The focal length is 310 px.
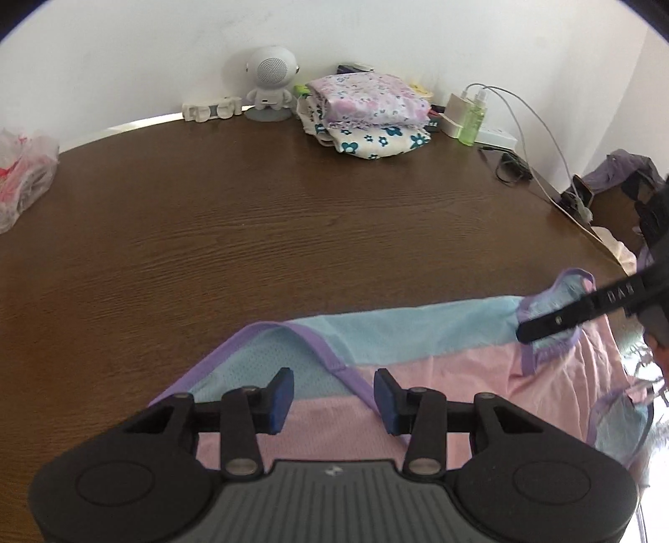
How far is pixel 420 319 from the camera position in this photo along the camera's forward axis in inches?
9.82

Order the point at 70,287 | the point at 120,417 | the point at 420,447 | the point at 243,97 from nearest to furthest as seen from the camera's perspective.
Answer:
the point at 420,447
the point at 120,417
the point at 70,287
the point at 243,97

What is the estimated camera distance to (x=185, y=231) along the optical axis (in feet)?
0.895

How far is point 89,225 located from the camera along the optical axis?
26.0 cm

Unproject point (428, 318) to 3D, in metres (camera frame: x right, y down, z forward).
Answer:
(0.079, 0.014, 0.252)

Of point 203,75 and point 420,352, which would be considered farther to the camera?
point 203,75

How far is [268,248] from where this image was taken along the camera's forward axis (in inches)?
10.83

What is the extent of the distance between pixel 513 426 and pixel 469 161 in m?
0.535

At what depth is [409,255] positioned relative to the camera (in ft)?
0.985

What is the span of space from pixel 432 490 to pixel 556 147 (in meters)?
1.232

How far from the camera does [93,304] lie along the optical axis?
209 millimetres

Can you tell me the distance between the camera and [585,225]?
45.3 centimetres

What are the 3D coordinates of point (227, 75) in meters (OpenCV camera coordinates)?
(-0.188, -0.398, 0.414)

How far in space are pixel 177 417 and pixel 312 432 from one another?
0.405 feet

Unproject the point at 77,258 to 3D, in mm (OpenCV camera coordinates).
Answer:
(-260, -45, 233)

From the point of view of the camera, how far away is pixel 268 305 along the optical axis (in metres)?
0.240

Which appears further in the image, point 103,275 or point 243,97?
point 243,97

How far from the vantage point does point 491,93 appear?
0.582 metres

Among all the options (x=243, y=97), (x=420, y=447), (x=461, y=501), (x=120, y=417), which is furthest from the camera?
(x=243, y=97)

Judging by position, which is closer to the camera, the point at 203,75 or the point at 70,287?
the point at 70,287

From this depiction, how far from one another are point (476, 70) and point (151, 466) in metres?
0.835

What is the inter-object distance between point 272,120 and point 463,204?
0.333 m

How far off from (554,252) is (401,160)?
0.269 m
